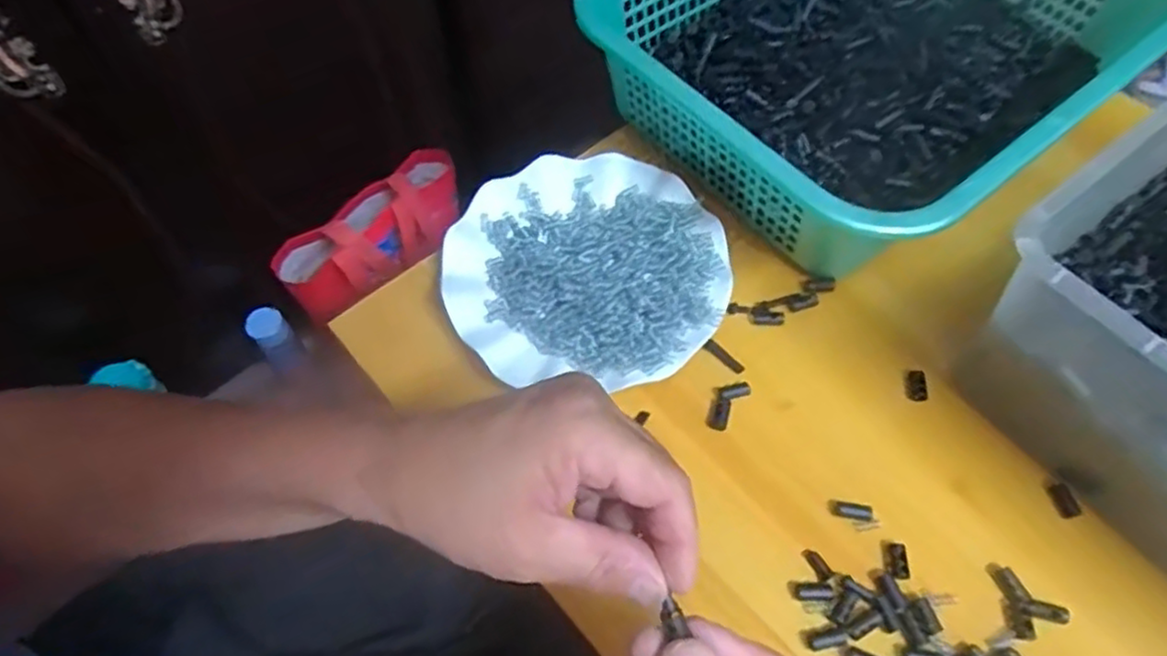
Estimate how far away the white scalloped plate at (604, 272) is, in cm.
46.8
